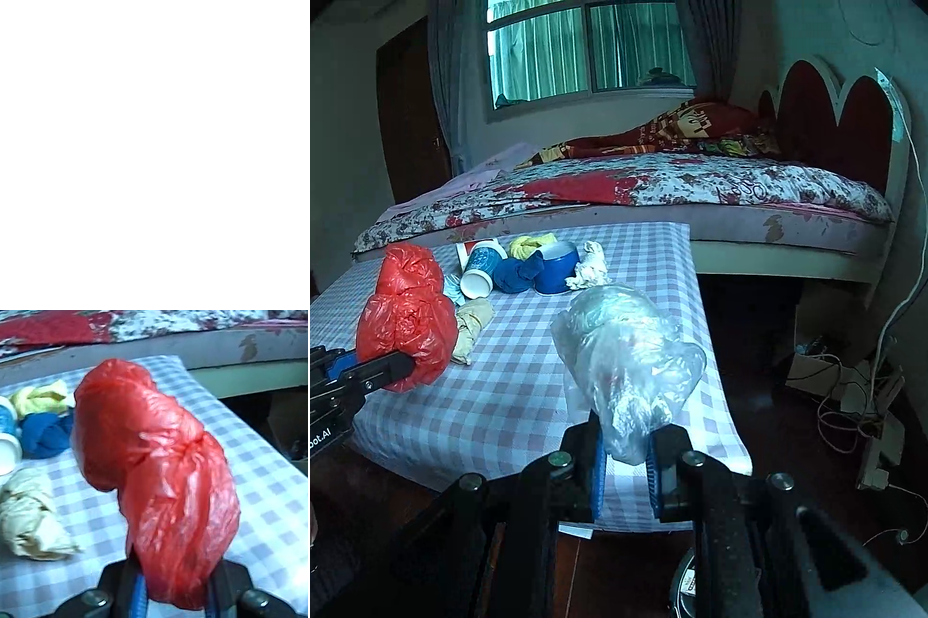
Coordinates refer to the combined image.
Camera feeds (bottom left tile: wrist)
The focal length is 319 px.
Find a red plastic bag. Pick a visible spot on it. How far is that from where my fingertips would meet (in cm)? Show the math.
Where the fingertips would meet: pixel (173, 539), depth ~ 13.1 cm
Red plastic bag: pixel (168, 487), depth ~ 9.4 cm
Ahead = object depth - fingertip depth = 9.4 - 13.1 = -3.7 cm
Right of the fingertips ~ -0.1 cm
Down from the fingertips ~ -2.6 cm
Total distance = sqrt(ahead**2 + right**2 + down**2) = sqrt((-3.7)**2 + (-0.1)**2 + (-2.6)**2) = 4.5 cm
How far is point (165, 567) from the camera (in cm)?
9.1
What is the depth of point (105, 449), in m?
0.104
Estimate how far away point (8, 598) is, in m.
0.208
